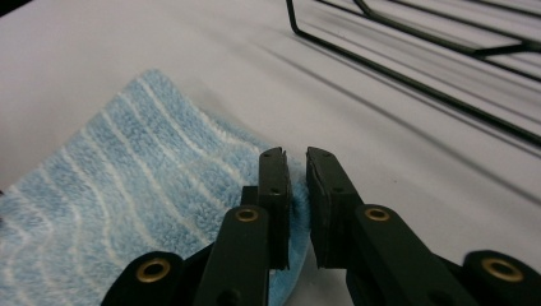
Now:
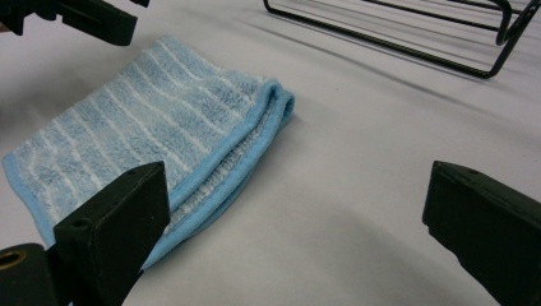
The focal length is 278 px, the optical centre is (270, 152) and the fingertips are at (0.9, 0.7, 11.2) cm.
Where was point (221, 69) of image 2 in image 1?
[227, 138]
